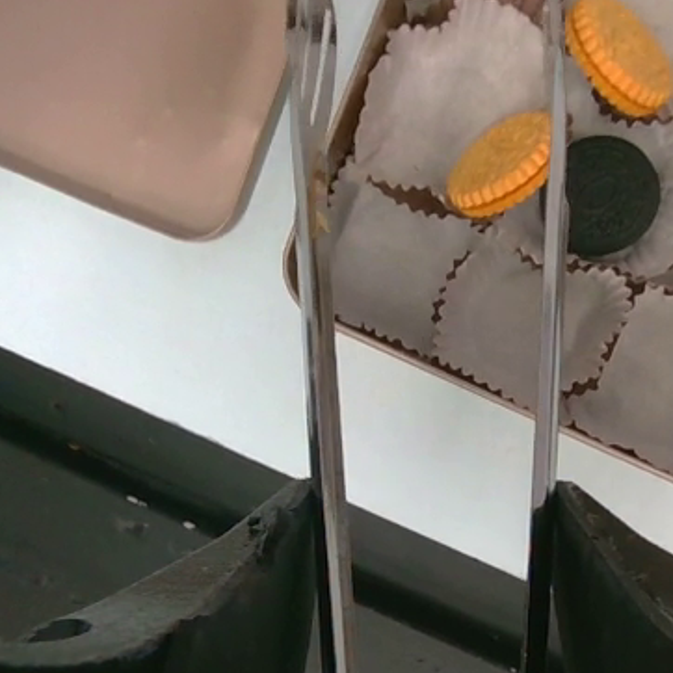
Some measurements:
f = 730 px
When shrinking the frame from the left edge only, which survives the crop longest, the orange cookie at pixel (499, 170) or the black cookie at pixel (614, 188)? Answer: the black cookie
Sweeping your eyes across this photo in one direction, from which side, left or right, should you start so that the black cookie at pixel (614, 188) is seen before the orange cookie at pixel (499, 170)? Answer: right
